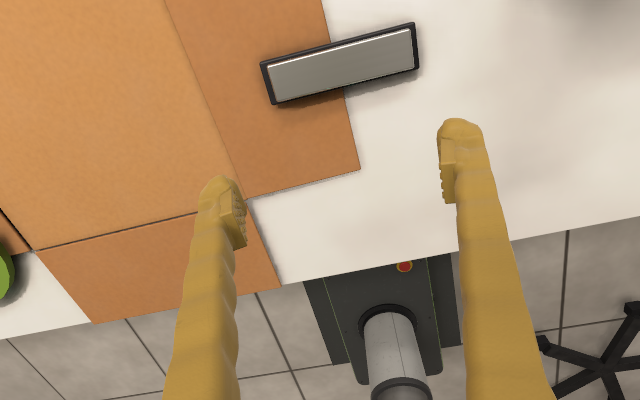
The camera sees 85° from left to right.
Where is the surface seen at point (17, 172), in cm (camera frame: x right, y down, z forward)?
(-28.0, -2.5, 32.3)

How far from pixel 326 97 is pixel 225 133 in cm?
9.1

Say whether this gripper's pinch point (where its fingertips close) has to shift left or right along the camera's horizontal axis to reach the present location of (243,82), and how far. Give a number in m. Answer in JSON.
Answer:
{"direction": "left", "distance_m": 0.069}

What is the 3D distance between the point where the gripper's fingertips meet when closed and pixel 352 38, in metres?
0.137

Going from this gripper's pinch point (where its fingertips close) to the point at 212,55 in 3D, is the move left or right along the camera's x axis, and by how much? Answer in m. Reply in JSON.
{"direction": "left", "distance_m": 0.091}

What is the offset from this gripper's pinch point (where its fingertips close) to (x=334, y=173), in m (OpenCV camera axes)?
(0.005, -0.009, 0.144)

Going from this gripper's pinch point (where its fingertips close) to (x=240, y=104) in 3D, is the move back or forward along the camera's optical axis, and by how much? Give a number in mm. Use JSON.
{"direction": "forward", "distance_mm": 115}

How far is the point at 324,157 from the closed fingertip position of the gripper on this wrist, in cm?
13.9

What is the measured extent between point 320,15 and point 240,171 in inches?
5.65

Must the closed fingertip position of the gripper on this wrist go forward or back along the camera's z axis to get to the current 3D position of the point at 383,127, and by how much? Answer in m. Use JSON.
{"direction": "forward", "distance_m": 0.127}

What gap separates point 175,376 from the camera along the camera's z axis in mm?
75

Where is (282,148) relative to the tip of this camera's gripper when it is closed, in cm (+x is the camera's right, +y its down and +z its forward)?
(-4.1, -3.0, 13.2)

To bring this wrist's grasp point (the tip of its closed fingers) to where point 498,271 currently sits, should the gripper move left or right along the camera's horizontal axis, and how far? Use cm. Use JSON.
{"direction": "right", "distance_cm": 3.2}

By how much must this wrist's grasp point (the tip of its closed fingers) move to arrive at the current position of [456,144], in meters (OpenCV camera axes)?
(0.047, -0.008, -0.032)

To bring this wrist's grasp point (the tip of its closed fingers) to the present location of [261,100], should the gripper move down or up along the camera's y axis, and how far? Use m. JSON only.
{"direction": "up", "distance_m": 0.067}

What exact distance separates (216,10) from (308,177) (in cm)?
14.9

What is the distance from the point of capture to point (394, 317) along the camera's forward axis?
43.10 inches

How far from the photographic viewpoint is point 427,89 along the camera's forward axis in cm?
28.4

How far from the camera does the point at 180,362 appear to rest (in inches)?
3.09

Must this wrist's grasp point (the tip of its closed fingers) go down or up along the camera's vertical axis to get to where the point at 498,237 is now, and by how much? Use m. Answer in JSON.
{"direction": "down", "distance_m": 0.024}
